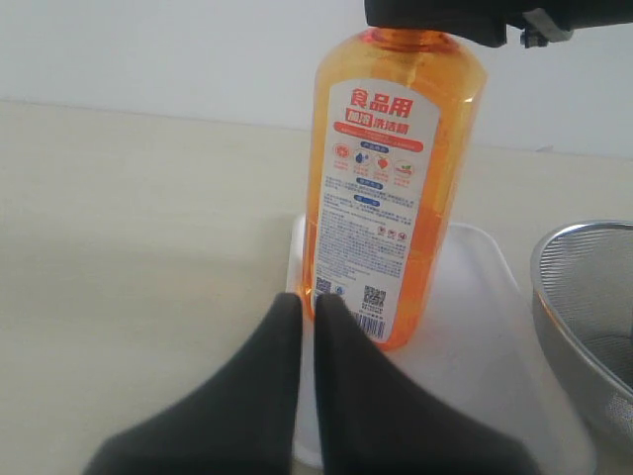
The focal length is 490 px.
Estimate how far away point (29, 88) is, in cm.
60.3
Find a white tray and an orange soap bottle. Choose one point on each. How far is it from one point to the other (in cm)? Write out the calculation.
White tray: pixel (473, 353), depth ≈ 35.1 cm
Orange soap bottle: pixel (399, 89), depth ≈ 25.0 cm
Difference in the image plane ≈ 17.8 cm
Depth difference = 35.1 − 25.0 = 10.1 cm
Distance = √(difference in the image plane² + depth difference²) = √(17.8² + 10.1²) = 20.5 cm
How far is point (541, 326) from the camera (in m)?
0.325
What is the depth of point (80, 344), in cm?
32.2
